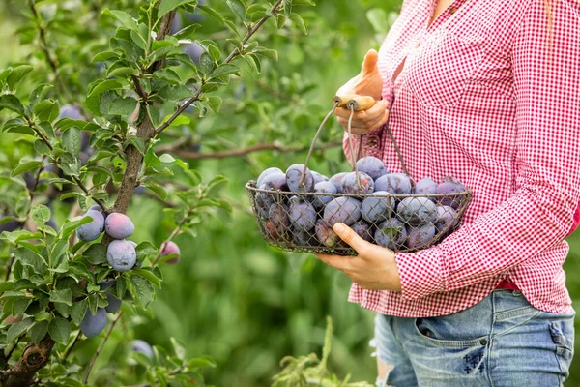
1. Is the plum @ (x=417, y=210) small enough across to fit a 0.08 m opening?
Yes
2. In person, which is bigger, the plum @ (x=417, y=210) or the basket rim @ (x=355, y=195)?
The basket rim
3. the wire mesh basket @ (x=354, y=204) how wide
A rough figure will do.
0.3 m
4. Camera-to-plum @ (x=417, y=210) range? A rough figure will do.
1.4 m
